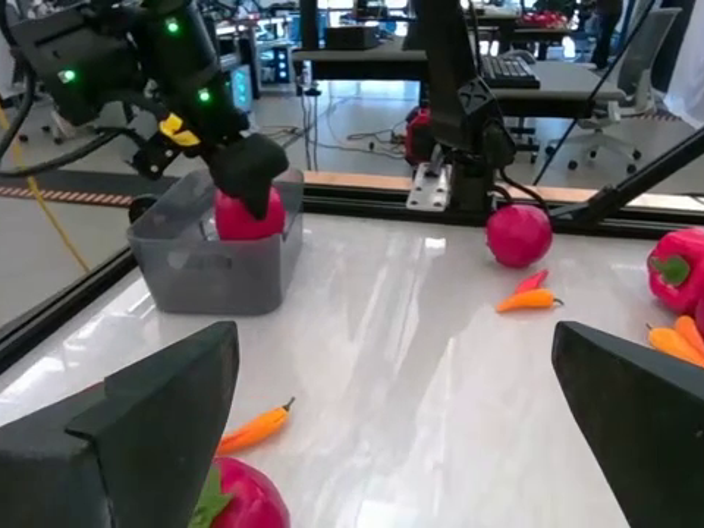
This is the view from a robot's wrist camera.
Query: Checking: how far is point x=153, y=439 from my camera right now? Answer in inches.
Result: 2.8 in
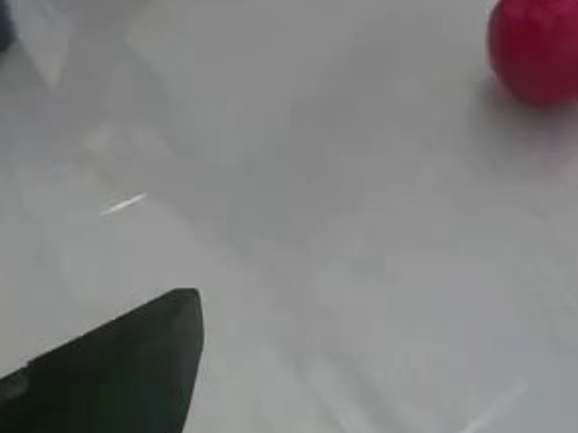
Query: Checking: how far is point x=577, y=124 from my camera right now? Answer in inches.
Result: 12.7 in
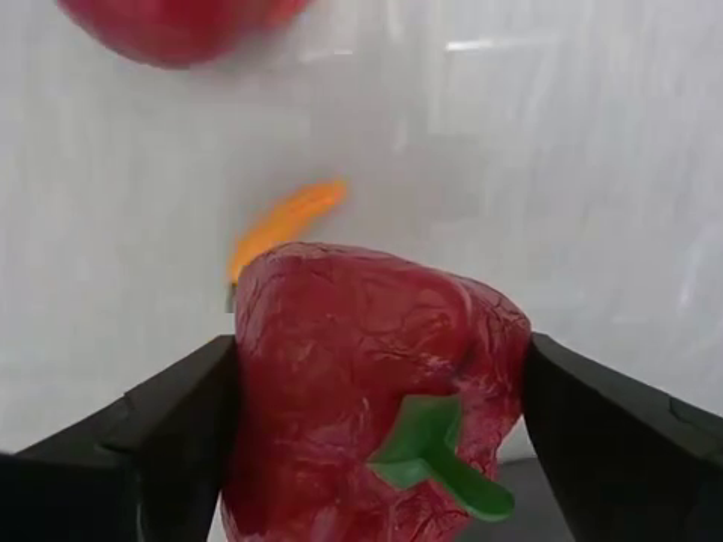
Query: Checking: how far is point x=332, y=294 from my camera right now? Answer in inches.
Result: 3.3 in
